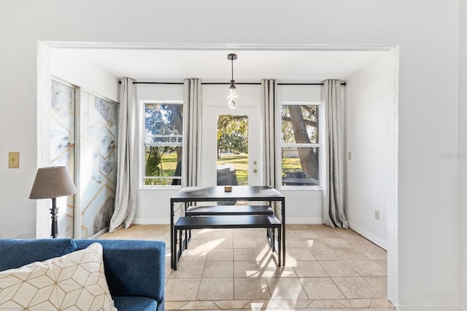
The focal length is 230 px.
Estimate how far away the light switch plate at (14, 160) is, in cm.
176.9
